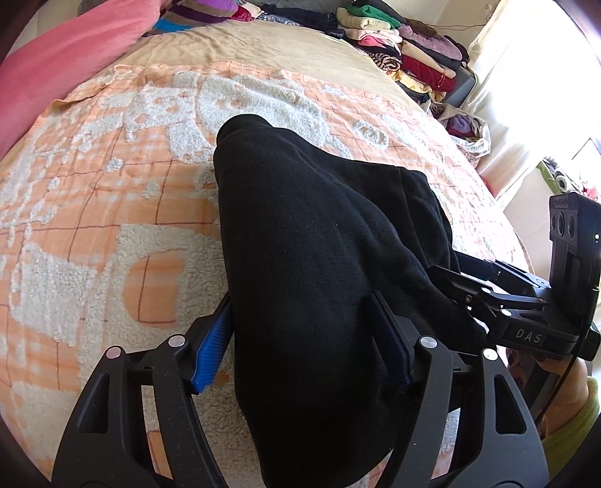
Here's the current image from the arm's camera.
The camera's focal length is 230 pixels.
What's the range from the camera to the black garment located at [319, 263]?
In this image, the depth of the black garment located at [319, 263] is roughly 11 cm.
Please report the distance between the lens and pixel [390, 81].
Pixel [390, 81] has a depth from the camera of 69 cm.
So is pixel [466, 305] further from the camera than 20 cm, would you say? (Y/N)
N
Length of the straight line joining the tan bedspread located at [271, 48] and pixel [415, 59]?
As the crow flies, the tan bedspread located at [271, 48] to pixel [415, 59] is 120 cm.
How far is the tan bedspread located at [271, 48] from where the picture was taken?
The estimated depth of the tan bedspread located at [271, 48] from the camera is 52 cm.
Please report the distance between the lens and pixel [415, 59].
Pixel [415, 59] appears at a camera distance of 106 cm.
